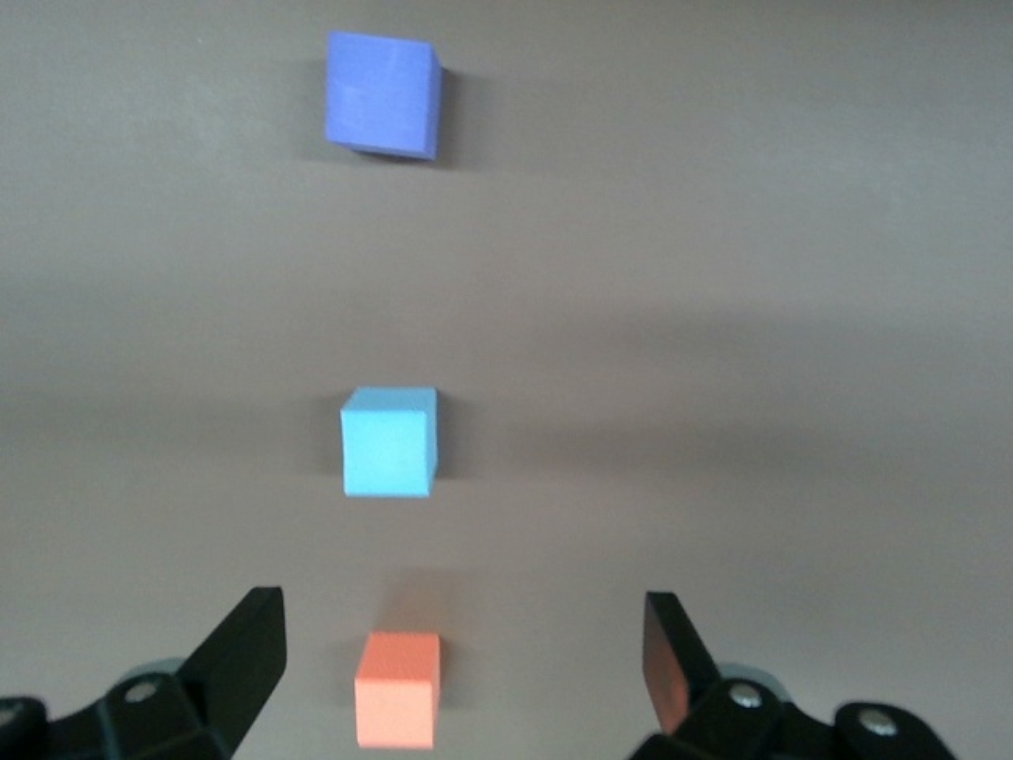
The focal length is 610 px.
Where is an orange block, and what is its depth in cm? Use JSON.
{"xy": [398, 689], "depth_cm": 47.8}
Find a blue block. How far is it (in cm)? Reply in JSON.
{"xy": [388, 442], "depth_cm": 41.7}
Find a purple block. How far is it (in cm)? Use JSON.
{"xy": [382, 95], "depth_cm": 36.2}
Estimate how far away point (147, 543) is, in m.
0.503
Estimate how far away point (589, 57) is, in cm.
41.2
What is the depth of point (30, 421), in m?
0.472
